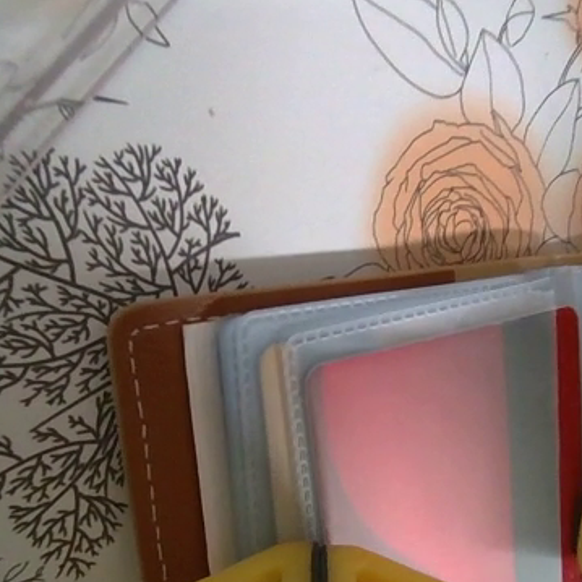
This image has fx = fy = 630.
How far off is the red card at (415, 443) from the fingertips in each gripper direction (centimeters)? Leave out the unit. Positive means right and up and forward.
[+1.5, +1.4, +1.4]
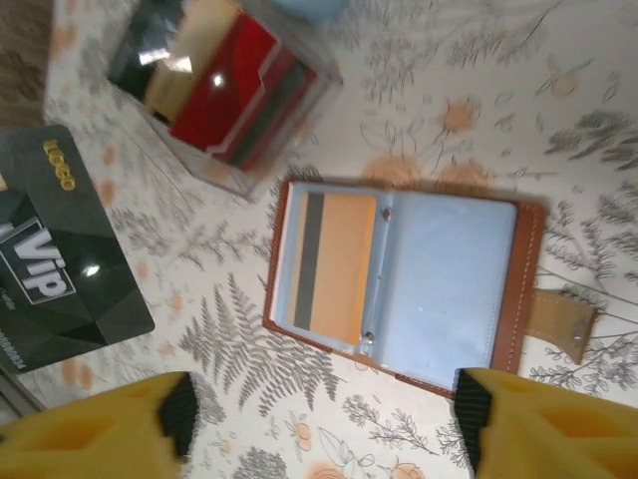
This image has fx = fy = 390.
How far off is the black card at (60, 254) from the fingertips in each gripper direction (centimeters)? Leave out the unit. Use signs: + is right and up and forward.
[-9.0, +1.1, +4.8]
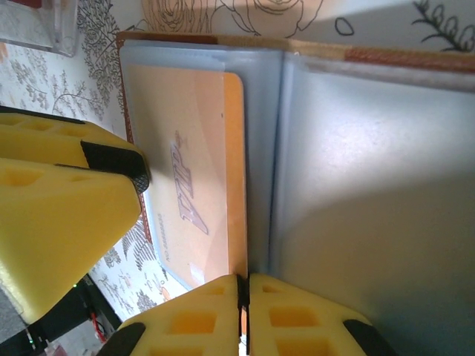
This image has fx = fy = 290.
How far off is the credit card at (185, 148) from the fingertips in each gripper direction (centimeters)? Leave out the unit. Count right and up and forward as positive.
[-1.8, +4.2, +1.5]
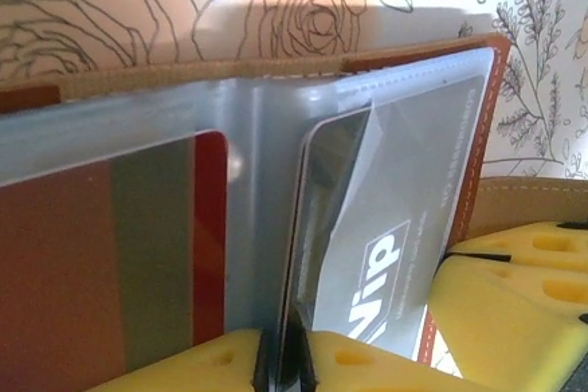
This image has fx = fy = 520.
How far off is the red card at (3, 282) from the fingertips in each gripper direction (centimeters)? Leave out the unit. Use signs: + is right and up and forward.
[-3.3, +3.4, -2.2]
